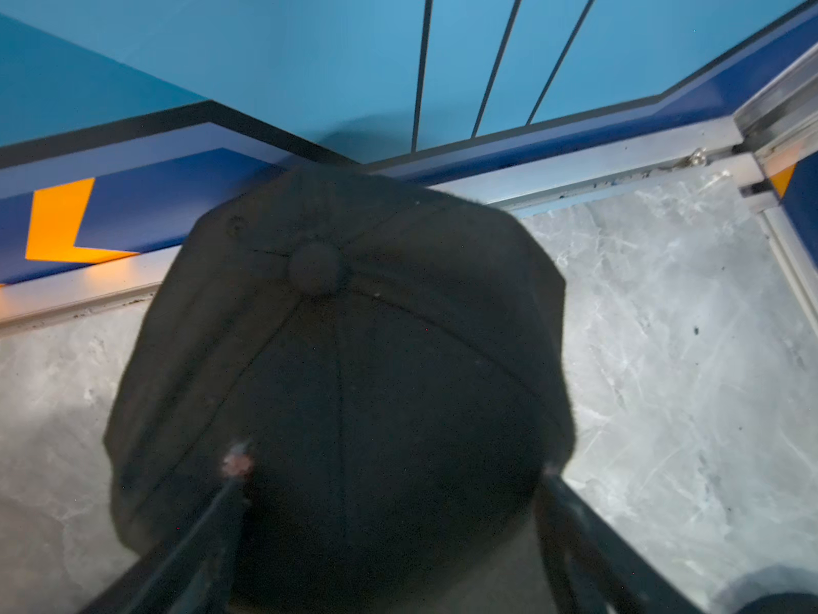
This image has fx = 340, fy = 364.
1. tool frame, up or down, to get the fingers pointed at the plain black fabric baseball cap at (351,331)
Up.
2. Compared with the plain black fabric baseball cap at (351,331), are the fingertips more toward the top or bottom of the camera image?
Bottom.
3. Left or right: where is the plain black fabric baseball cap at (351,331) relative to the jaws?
Left.
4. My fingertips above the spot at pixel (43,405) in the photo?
No.
